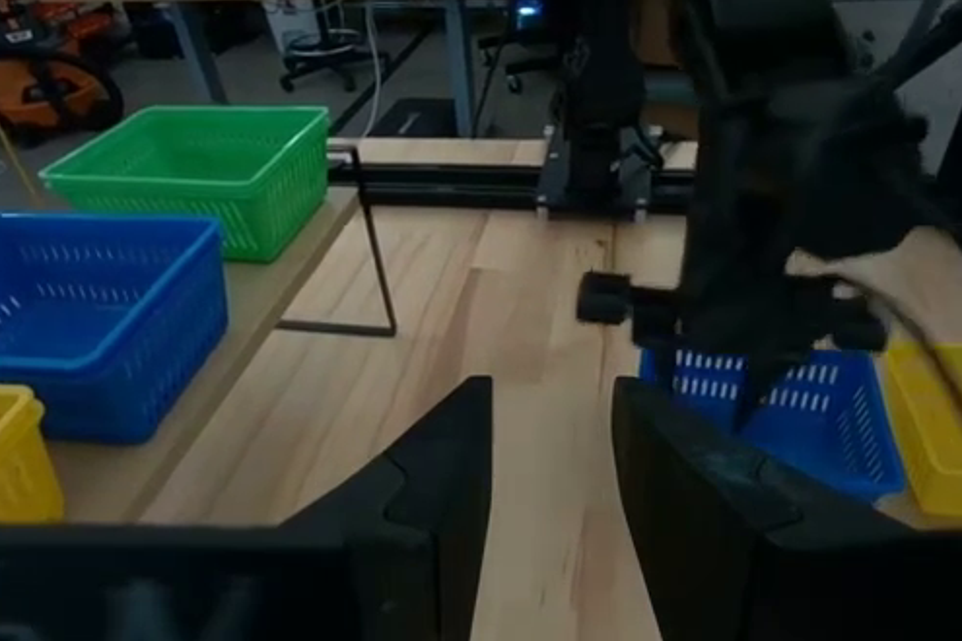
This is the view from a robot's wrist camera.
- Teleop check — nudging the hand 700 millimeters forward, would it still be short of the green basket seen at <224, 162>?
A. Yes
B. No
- B. No
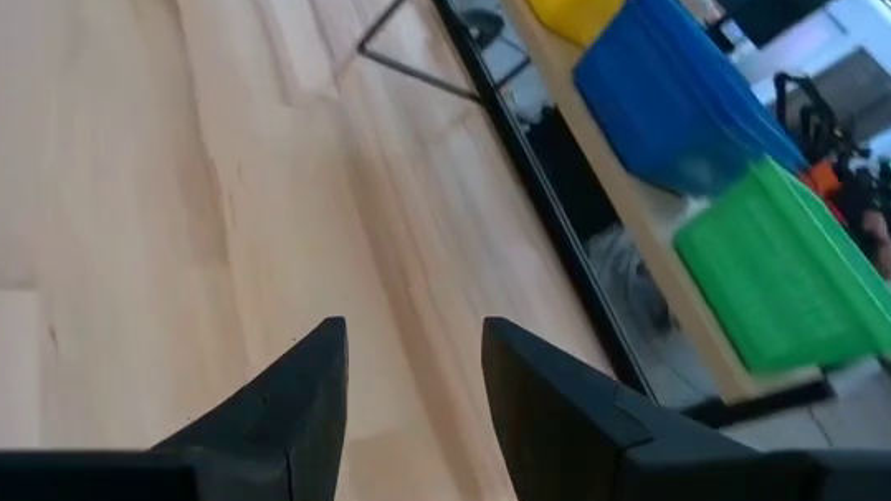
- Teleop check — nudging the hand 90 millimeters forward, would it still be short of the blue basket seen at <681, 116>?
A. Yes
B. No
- A. Yes
